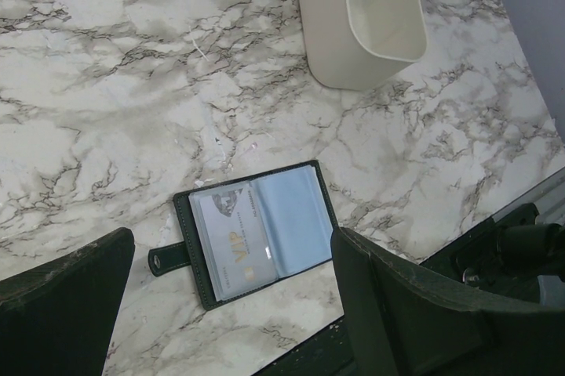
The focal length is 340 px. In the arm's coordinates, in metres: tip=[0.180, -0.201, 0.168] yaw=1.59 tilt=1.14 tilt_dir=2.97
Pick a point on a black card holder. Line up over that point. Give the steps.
Black card holder: at (179, 254)
Spot straight below the gripper: (171, 253)
Gap right in the picture ≈ 0.007 m
Gap up in the picture ≈ -0.002 m
Picture right, in the arm's axes = (cos(yaw), sin(yaw)) = (cos(1.59), sin(1.59)) = (-0.019, 1.000)
Picture up, in the arm's axes = (-sin(yaw), cos(yaw)) = (-1.000, -0.019)
Move = gap right · picture right + gap up · picture up = 0.007 · (-0.019, 1.000) + (-0.002) · (-1.000, -0.019) = (0.002, 0.007) m
Target = tip + move = (0.180, -0.201) + (0.002, 0.007) = (0.182, -0.194) m
Length of the move = √(0.002² + 0.007²) = 0.007 m
Lined up to begin with (within 0.02 m)? 0.007 < 0.02, so yes
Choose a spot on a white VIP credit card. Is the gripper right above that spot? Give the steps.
White VIP credit card: at (246, 272)
Spot straight below the gripper: (171, 253)
Gap right in the picture ≈ 0.065 m
Gap up in the picture ≈ -0.016 m
Picture right, in the arm's axes = (cos(yaw), sin(yaw)) = (cos(1.59), sin(1.59)) = (-0.019, 1.000)
Picture up, in the arm's axes = (-sin(yaw), cos(yaw)) = (-1.000, -0.019)
Move = gap right · picture right + gap up · picture up = 0.065 · (-0.019, 1.000) + (-0.016) · (-1.000, -0.019) = (0.015, 0.065) m
Target = tip + move = (0.180, -0.201) + (0.015, 0.065) = (0.195, -0.136) m
Length of the move = √(0.015² + 0.065²) = 0.067 m
Lined up (within 0.02 m)? 0.067 ≥ 0.02, so no
